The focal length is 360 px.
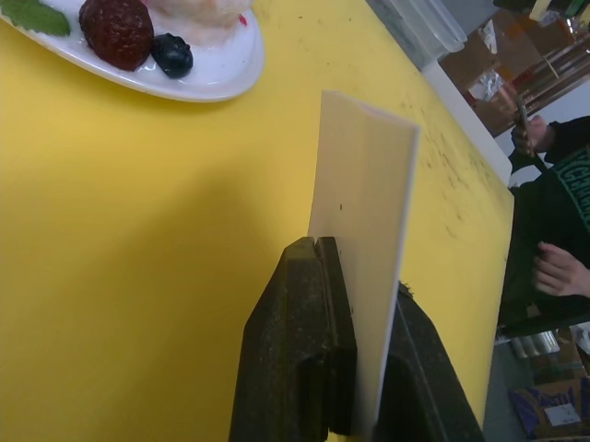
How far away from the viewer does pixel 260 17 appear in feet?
0.69

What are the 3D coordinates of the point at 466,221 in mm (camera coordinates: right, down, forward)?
(132, 2, 279)

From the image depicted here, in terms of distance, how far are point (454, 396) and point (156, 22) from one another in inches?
5.06

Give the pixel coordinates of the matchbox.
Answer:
(364, 231)

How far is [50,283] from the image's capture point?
0.08 metres

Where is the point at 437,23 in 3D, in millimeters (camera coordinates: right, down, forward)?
(190, -260, 478)

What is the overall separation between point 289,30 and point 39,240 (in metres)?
0.20

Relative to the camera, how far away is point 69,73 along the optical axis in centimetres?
11.1

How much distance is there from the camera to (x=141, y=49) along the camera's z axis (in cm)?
10.5

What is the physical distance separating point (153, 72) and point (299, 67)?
11.8 cm

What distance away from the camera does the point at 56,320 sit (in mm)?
79

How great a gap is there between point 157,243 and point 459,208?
24.6 cm

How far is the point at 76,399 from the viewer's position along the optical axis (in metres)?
0.07

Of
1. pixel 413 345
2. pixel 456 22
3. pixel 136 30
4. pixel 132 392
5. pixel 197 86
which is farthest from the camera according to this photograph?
pixel 456 22

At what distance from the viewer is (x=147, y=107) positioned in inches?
4.94

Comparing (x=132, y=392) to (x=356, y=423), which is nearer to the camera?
(x=356, y=423)

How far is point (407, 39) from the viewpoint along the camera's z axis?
40.9cm

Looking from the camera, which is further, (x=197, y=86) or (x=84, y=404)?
(x=197, y=86)
